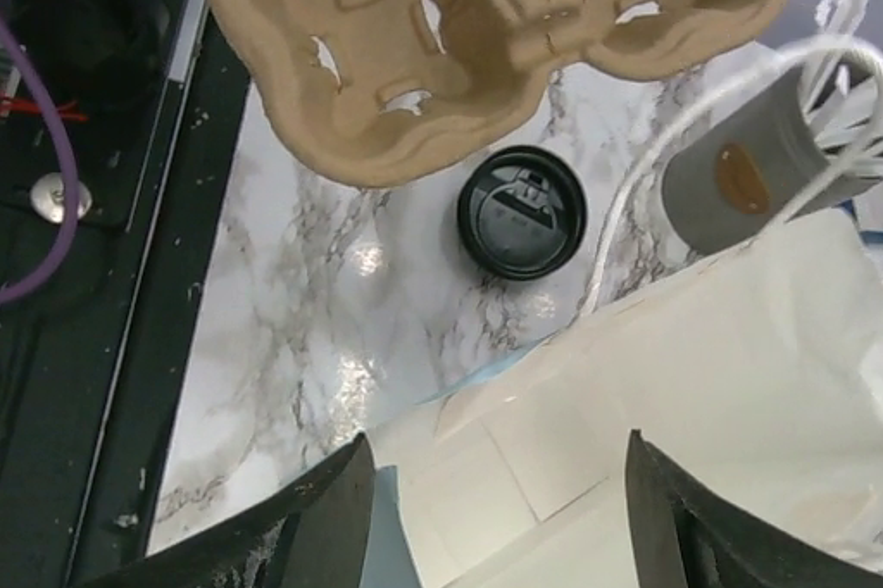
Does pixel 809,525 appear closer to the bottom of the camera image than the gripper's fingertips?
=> yes
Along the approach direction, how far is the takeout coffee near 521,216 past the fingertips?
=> 32.0 centimetres
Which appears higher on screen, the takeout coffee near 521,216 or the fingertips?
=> the takeout coffee near 521,216
